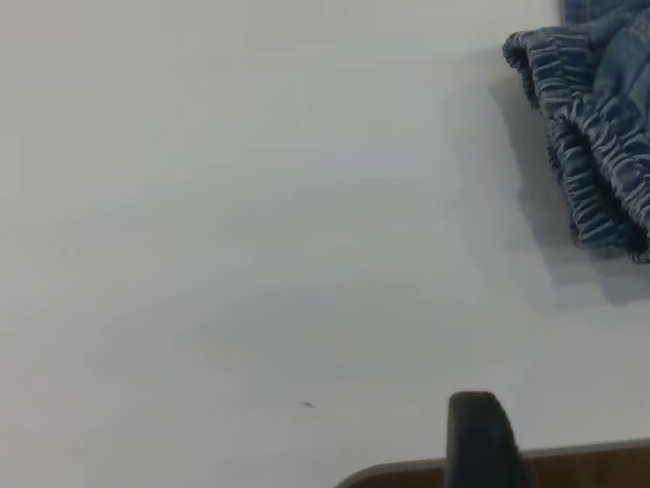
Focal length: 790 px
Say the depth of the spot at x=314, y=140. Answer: 0.519 metres
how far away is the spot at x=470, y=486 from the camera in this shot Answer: 0.095 metres
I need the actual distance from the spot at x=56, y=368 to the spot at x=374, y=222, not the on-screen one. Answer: 0.207 metres
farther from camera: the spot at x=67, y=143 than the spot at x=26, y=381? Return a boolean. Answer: True
